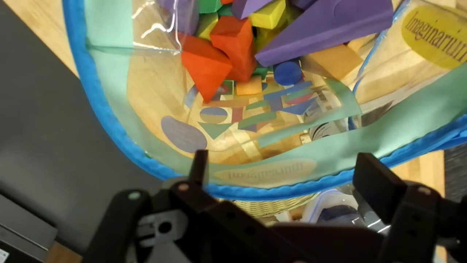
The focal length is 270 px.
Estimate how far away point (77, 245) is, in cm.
251.8
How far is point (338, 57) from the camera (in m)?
0.322
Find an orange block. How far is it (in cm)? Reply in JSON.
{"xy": [335, 61], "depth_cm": 32.3}
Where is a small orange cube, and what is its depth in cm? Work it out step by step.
Pixel: (249, 86)
Edges: (236, 87), (261, 84)
Size in pixels = sqrt((261 - 236)**2 + (87 - 84)**2) = 25 px
Real size ~ 3.8 cm
Depth = focal length * real size / size in pixels = 270 * 3.8 / 25 = 41.0 cm
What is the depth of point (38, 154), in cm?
185.5
